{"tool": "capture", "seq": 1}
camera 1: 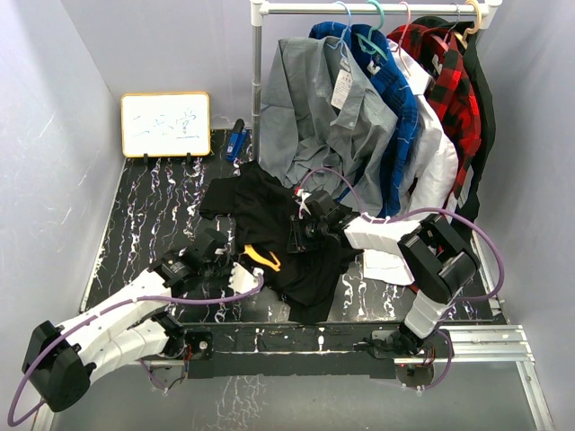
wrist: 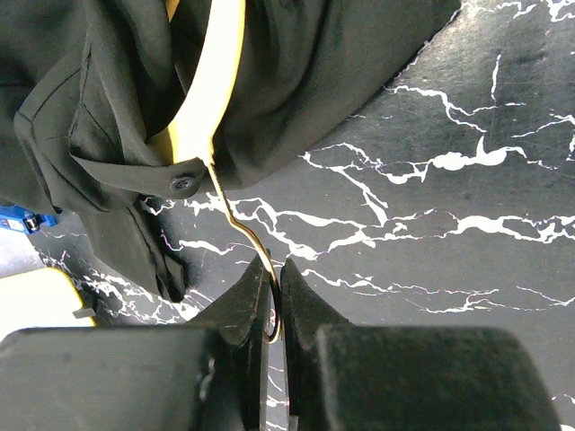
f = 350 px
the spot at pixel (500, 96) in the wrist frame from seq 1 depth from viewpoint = 137 millimeters
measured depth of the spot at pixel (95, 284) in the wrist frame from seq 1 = 482 millimeters
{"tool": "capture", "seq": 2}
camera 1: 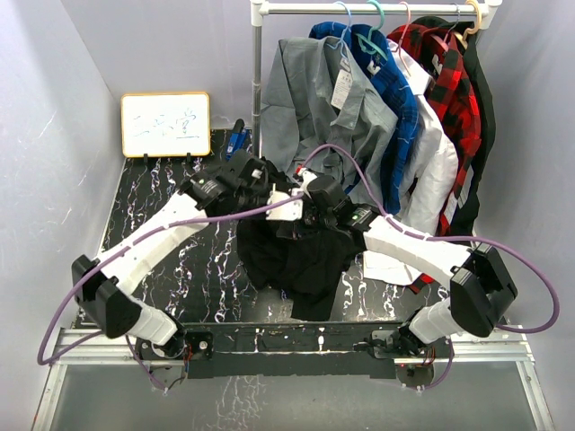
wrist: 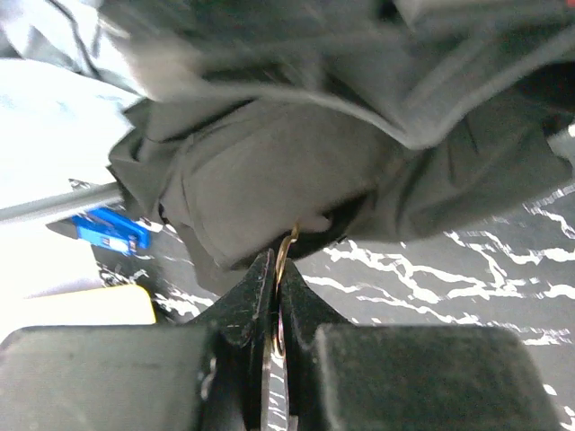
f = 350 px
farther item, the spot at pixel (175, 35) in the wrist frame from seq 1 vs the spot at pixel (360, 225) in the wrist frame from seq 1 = the spot at pixel (360, 225) in the wrist frame from seq 1
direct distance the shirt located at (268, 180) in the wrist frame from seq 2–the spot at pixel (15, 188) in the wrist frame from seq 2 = 427 millimeters
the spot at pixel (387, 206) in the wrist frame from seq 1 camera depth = 187 millimeters
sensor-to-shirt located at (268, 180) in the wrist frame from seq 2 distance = 185 millimeters
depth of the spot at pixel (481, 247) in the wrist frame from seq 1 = 171 millimeters
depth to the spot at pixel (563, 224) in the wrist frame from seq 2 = 265 millimeters
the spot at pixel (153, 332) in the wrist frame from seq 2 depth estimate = 34 millimeters
